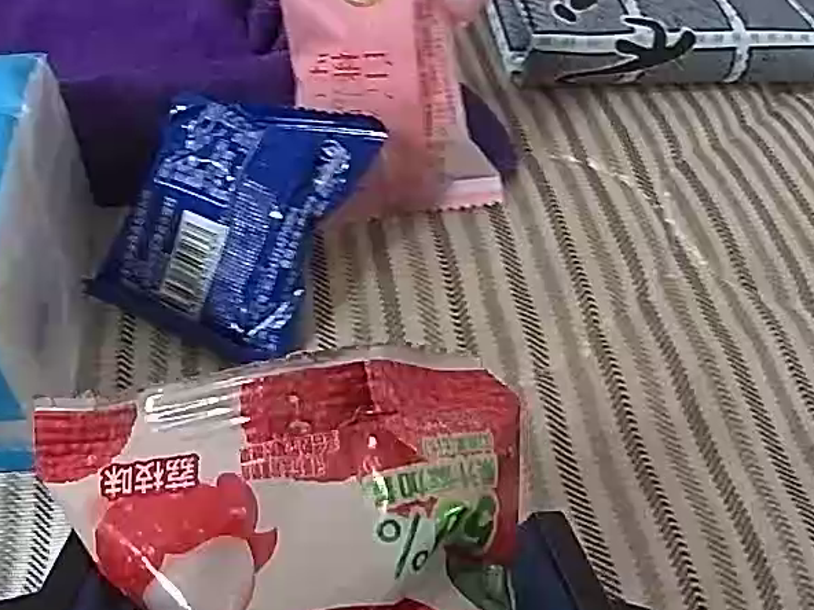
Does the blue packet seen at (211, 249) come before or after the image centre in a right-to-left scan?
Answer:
After
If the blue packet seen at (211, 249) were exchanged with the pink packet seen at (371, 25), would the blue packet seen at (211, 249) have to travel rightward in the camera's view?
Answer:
Yes
